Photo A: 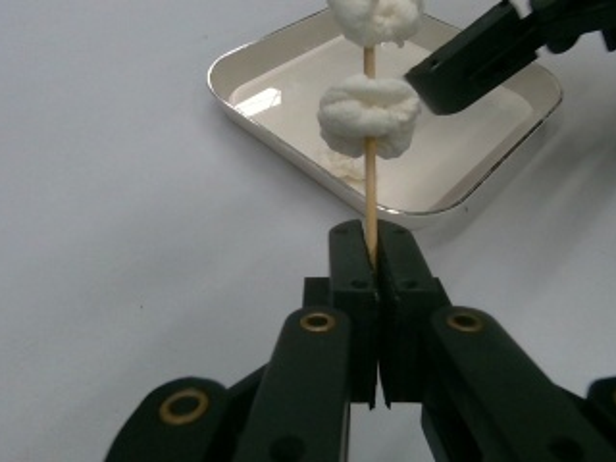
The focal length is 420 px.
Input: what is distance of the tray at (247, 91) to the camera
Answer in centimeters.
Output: about 23.7 centimeters
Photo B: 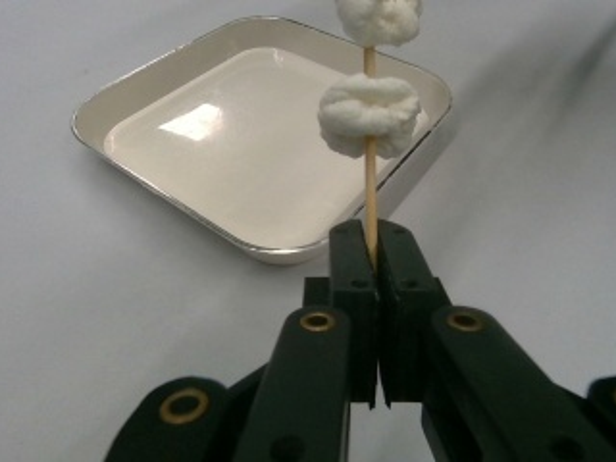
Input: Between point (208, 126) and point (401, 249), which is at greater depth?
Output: point (208, 126)
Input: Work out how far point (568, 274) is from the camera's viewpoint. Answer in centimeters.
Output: about 16.7 centimeters
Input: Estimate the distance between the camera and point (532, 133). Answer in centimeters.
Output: about 22.5 centimeters
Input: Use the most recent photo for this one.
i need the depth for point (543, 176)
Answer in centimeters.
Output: about 20.3 centimeters
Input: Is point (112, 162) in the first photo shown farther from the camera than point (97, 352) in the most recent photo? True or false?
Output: true
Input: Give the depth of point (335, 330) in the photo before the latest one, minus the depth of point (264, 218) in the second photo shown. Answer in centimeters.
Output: -11.6 centimeters
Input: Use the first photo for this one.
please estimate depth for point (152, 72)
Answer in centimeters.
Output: about 25.1 centimeters
